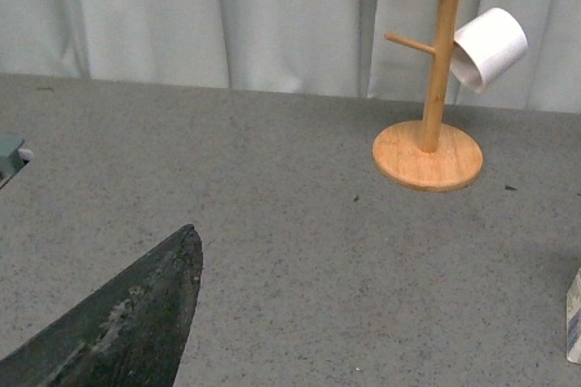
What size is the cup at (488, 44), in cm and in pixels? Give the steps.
Physical size ≈ 8.8 cm
Endpoints: (455, 74), (515, 21)
Size in the image = √((515 - 455)² + (74 - 21)²) = 80 px
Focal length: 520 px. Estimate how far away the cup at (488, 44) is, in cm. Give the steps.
Depth = focal length × physical size / size in the image = 520 × 8.8 / 80 = 57.2 cm
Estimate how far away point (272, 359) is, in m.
0.385
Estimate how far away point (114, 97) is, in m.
0.696
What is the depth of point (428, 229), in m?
0.515
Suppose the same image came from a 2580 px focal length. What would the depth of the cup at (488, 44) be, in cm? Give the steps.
Depth = focal length × physical size / size in the image = 2580 × 8.8 / 80 = 283.8 cm
